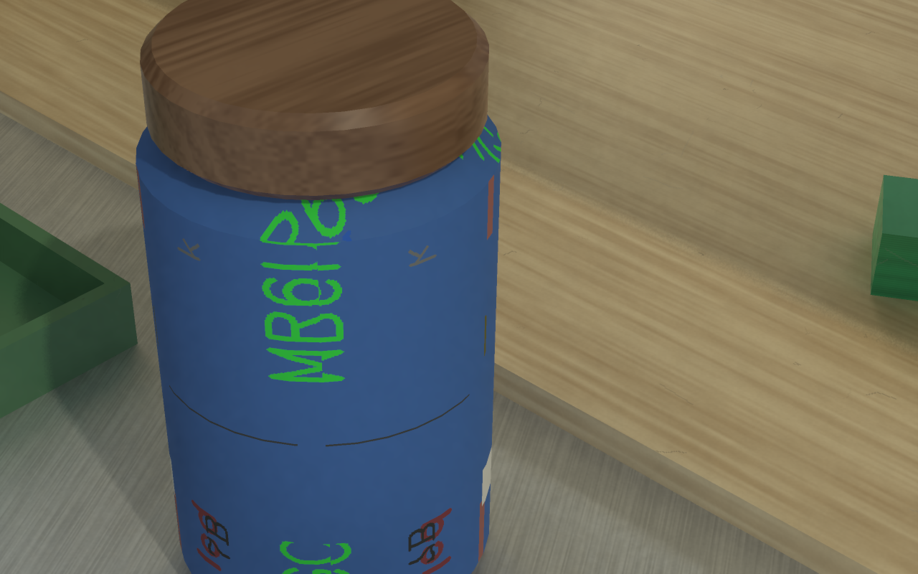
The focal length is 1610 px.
Input: Is the spot at pixel column 262, row 290 further back in the scene than the spot at pixel column 78, row 553?
Output: No.
Input: Not the pixel distance, the real one: how far is the spot at pixel column 860, row 468 from the jar located at column 323, row 281? (Unit: centimeters) Say it as you would aloud.
Output: Fourteen centimetres.
Input: Need to know if the jar located at column 323, row 281 is further from the camera than the spot at pixel column 860, row 468.
Output: No.
Input: From the spot at pixel column 207, row 273, how far is the spot at pixel column 218, row 45? (Unit: centimeters) Say it as you would aloud.
Output: Four centimetres.
Input: Distance of the spot at pixel column 218, row 45 from the lens? (Unit: centimeters) Say it as you would aloud.
Output: Twenty-six centimetres.
Input: How far does the spot at pixel column 207, row 273 lie from the point of view of this shot? (Unit: centimeters) Say it as you would aloud.
Output: Twenty-five centimetres.
Input: From where this photo was taken, how far away is the spot at pixel column 330, row 367? (Unit: centimeters) Say it as you would aloud.
Output: Twenty-six centimetres.
Input: What's the as-the-crow-flies distance from the spot at pixel column 78, row 553 to the spot at pixel column 286, row 148? (Unit: centimeters) Say it as you would aloud.
Output: Twelve centimetres.
